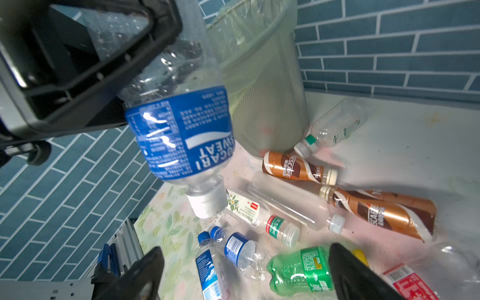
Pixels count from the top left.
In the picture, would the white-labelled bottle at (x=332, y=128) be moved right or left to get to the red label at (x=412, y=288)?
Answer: Right
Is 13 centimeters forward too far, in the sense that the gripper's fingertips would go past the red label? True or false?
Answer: True
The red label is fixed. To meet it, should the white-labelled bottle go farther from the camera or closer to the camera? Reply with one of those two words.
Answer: Closer
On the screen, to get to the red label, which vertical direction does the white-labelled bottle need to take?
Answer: Down
